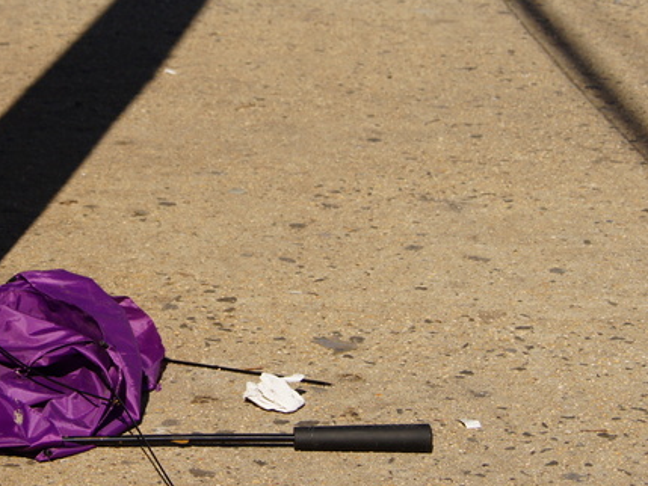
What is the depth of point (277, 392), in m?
3.473
